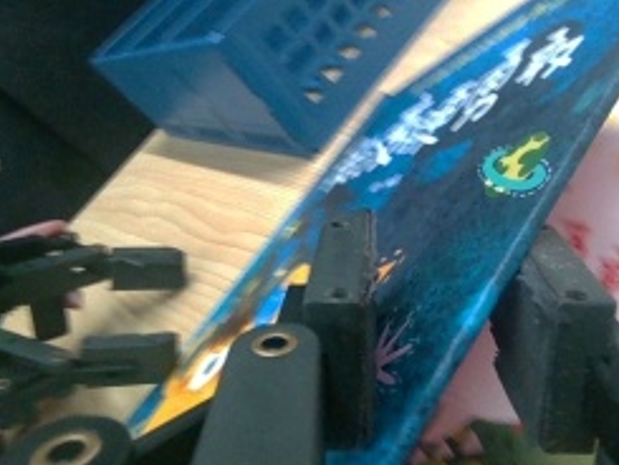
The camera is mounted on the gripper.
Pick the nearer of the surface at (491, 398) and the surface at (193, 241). the surface at (491, 398)
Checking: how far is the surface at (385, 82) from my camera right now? 344 millimeters
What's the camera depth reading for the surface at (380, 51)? 345 millimeters
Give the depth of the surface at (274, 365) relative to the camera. 69 millimeters
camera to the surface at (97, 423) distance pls 63 millimeters
